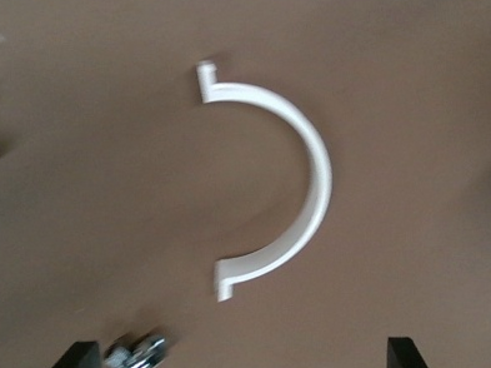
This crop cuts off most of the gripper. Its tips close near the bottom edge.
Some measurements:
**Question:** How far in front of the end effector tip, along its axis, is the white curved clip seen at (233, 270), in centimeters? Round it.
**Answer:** 23

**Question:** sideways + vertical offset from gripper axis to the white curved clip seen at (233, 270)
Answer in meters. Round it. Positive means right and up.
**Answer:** (-0.03, -0.04)

